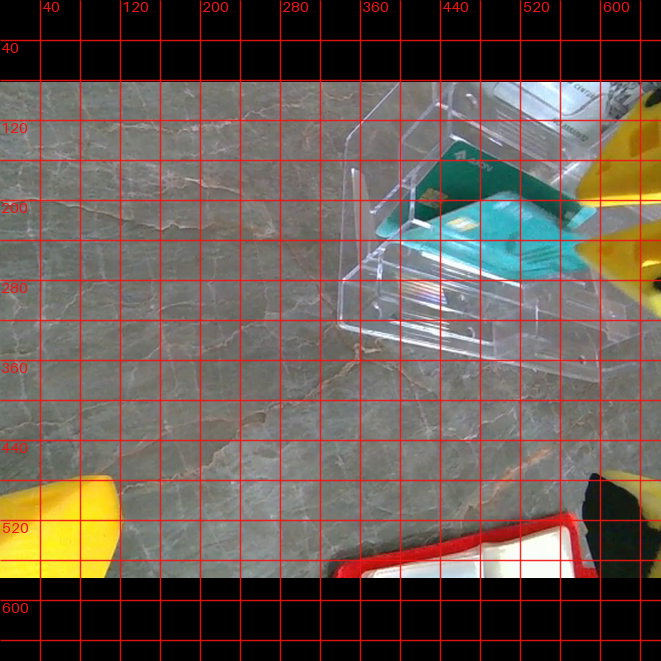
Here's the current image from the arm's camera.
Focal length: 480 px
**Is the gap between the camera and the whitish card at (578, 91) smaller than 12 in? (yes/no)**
yes

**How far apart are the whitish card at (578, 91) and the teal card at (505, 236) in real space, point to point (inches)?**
2.9 in

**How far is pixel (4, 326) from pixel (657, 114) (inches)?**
8.8 in

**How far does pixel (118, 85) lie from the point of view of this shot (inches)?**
7.5 in

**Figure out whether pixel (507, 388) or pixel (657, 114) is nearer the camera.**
pixel (657, 114)

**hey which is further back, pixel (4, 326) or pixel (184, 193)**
pixel (184, 193)

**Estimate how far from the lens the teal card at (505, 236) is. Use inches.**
7.4 in

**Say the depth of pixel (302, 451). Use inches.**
7.7 in

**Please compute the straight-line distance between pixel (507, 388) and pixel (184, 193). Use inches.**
7.6 in

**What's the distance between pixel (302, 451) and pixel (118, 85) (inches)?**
6.5 in

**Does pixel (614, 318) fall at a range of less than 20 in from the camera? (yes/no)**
yes

